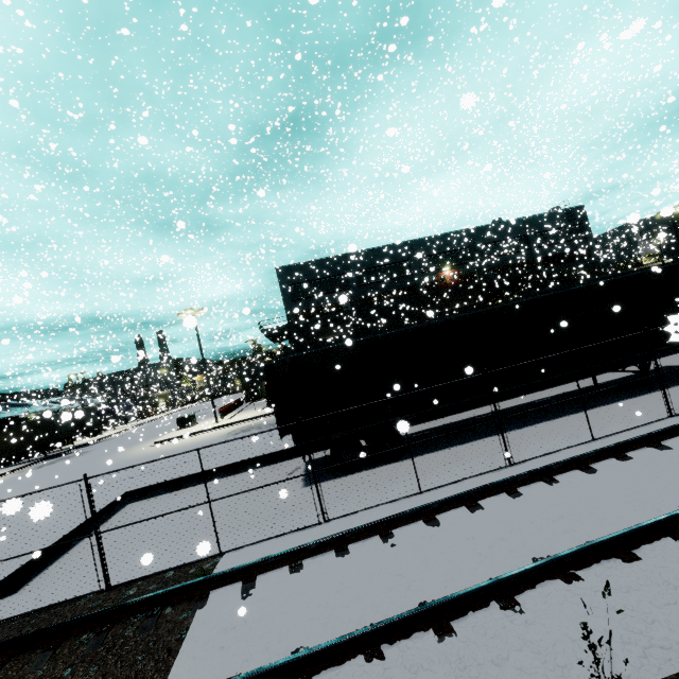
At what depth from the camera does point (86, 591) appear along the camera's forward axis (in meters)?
6.47

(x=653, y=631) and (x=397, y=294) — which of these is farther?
(x=397, y=294)

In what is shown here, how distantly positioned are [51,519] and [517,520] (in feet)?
47.4

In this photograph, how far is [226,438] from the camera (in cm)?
2134

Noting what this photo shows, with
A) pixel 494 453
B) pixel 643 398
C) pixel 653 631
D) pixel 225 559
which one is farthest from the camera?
pixel 643 398

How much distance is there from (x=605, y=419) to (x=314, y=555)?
9.17 metres

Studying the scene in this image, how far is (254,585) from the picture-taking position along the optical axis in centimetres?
510

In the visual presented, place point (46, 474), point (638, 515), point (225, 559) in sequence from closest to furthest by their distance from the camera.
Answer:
point (638, 515) → point (225, 559) → point (46, 474)

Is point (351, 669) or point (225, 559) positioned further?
point (225, 559)

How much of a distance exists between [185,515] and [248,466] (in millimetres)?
4010

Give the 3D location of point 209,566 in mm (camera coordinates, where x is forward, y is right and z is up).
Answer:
(6105, -2337, -4073)

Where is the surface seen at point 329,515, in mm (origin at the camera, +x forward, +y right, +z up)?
(7191, -213, -3719)

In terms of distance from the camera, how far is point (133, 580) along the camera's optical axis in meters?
6.30

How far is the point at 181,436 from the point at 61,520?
1585cm

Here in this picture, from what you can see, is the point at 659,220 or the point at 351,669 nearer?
the point at 351,669

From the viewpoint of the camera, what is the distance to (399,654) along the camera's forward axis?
3.39 meters

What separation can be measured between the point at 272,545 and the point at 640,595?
5253mm

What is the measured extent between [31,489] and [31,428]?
2066 centimetres

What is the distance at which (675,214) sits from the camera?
213 feet

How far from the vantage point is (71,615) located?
18.1 ft

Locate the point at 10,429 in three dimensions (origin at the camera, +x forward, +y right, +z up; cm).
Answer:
(3506, -3402, -926)

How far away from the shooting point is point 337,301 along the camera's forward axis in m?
40.3

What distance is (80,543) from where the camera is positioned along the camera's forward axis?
9961 millimetres
